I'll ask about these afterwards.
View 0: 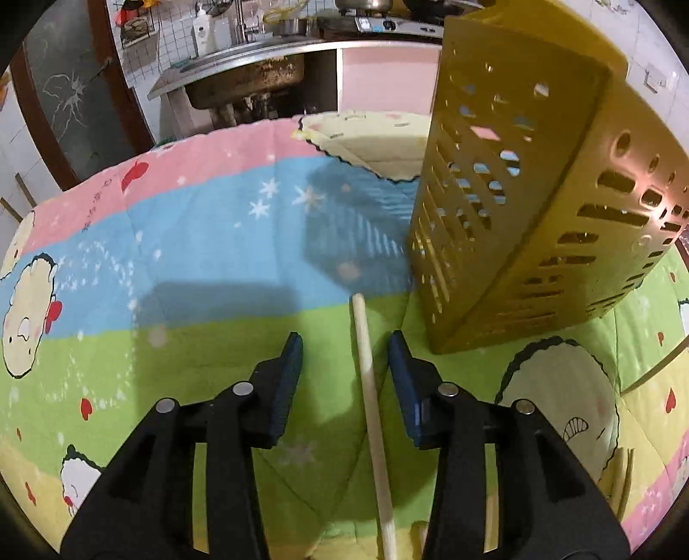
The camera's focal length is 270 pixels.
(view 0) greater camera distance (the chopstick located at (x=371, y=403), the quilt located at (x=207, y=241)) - The quilt.
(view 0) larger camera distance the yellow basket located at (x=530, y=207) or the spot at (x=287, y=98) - The spot at (x=287, y=98).
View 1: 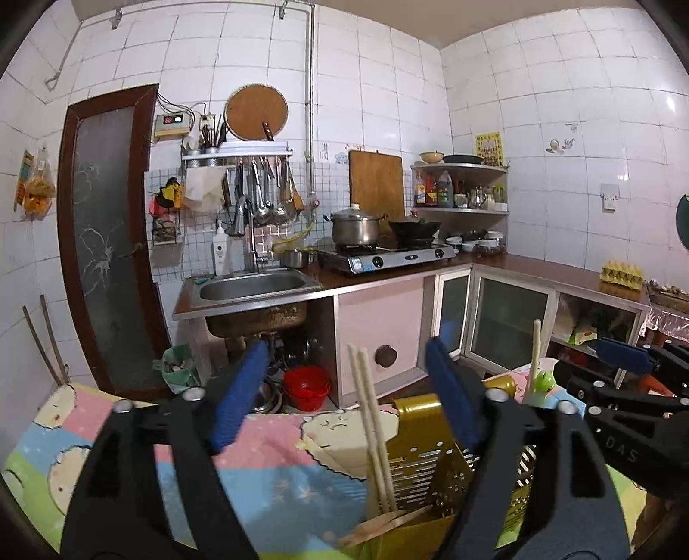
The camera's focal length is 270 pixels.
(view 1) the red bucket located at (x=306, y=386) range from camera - 119.2 centimetres.
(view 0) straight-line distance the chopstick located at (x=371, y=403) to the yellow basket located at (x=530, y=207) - 9.6 centimetres.
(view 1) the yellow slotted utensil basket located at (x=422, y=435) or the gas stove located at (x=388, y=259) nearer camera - The yellow slotted utensil basket.
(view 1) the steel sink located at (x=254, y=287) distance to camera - 108.3 centimetres.
